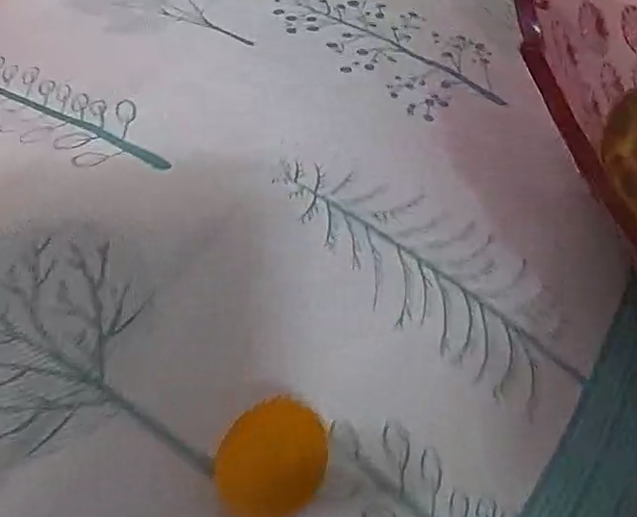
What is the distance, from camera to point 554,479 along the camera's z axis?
0.187 metres

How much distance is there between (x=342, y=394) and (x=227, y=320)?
0.151 feet

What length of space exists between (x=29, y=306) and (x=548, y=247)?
207mm

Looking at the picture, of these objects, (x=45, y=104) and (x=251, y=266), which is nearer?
(x=251, y=266)

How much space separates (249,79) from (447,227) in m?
0.111

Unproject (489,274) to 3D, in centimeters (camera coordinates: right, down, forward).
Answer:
(6.7, 0.4, 22.6)

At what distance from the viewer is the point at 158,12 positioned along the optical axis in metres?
0.290

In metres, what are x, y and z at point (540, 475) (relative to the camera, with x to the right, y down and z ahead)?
(0.081, 0.069, 0.187)

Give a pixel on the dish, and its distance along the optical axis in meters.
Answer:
(606, 30), 0.274 meters

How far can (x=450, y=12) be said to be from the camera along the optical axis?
323 mm

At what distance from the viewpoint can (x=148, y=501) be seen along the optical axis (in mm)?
163

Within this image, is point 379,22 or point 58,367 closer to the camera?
point 58,367

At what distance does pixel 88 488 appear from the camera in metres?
0.161

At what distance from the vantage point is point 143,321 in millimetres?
194

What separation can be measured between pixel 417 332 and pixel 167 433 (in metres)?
0.093

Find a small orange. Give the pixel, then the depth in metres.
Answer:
(270, 459), 0.151 metres

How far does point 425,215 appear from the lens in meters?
0.236

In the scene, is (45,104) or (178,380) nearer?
(178,380)

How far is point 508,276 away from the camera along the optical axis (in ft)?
0.747
